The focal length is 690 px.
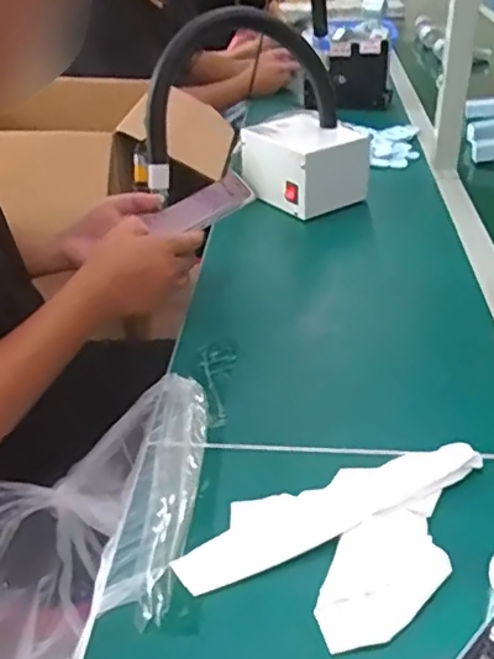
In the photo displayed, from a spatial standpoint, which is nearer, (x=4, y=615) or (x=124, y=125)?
(x=4, y=615)

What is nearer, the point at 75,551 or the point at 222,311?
the point at 75,551

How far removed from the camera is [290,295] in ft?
3.090

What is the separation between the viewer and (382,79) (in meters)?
1.516

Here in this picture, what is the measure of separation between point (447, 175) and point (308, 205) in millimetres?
281

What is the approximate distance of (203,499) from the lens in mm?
558

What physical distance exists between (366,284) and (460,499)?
448 millimetres

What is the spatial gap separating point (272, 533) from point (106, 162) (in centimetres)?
70.4

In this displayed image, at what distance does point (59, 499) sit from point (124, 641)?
0.297 metres

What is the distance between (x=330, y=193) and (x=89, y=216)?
368 mm

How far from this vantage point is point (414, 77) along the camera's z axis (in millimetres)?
2277

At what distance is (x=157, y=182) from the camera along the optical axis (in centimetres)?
92.4

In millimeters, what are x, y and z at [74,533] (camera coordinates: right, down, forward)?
(-184, 218, 746)

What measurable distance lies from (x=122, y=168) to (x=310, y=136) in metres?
0.290

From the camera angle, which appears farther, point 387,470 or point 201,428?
point 201,428

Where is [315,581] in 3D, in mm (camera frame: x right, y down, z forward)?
(48, 177, 489)

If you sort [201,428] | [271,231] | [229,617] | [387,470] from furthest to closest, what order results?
[271,231] > [201,428] > [387,470] > [229,617]

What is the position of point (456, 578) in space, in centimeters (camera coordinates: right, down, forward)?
(14.7, 17.4, 48.9)

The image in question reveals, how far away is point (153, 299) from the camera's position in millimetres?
720

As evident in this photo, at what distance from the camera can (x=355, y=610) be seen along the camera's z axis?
0.472m

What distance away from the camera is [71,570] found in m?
0.768

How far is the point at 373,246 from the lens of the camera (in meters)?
0.999

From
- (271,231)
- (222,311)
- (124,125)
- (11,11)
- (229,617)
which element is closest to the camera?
(229,617)
